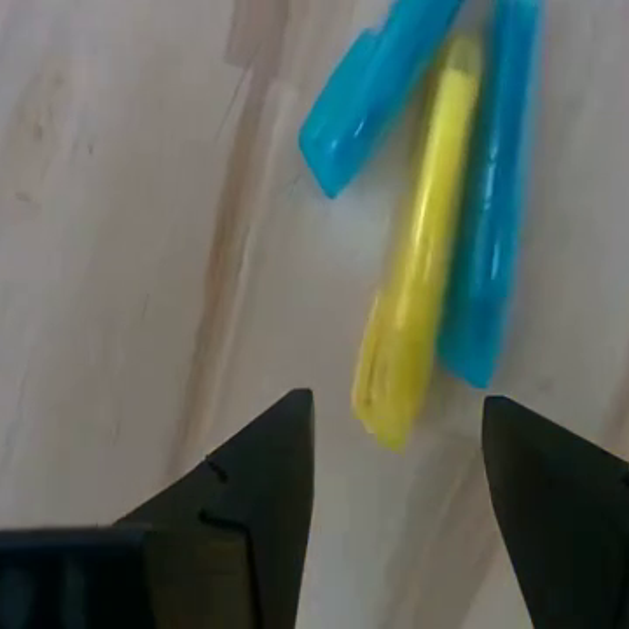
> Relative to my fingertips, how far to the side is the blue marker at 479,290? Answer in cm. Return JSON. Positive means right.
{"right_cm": 1.8}
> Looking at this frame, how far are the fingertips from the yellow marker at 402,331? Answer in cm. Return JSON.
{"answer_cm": 2.4}
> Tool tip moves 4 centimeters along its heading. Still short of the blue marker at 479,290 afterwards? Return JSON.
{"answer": false}
